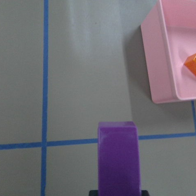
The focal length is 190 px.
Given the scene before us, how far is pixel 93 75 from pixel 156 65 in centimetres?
15.3

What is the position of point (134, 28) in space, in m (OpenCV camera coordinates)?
(0.100, -0.189, 0.513)

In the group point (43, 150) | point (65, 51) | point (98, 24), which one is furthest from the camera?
point (98, 24)

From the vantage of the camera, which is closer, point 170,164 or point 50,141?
point 50,141

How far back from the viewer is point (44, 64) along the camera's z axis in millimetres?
421

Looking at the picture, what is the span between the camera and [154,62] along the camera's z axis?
46.0 cm

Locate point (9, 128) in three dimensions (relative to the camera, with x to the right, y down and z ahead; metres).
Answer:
(-0.172, 0.060, 0.376)

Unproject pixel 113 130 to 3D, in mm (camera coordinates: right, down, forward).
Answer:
(11, 24, 137)

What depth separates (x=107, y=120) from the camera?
0.439 m

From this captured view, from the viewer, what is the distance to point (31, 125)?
1.276 ft

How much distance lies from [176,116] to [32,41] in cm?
40.0

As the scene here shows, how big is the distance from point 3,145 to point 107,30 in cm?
35.2

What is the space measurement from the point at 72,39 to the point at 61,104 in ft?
0.515

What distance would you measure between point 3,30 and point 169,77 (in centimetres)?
36.7

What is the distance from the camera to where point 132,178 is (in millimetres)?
135

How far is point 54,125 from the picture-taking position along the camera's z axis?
0.402 metres

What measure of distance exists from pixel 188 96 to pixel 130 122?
1.455ft

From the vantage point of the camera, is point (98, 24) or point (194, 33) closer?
point (98, 24)

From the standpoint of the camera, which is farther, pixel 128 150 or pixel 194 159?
pixel 194 159

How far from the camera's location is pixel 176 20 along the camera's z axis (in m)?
0.529

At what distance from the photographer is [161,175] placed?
454 mm

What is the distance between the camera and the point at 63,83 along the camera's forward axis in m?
0.426

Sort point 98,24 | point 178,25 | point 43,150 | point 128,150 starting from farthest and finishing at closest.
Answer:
point 178,25, point 98,24, point 43,150, point 128,150
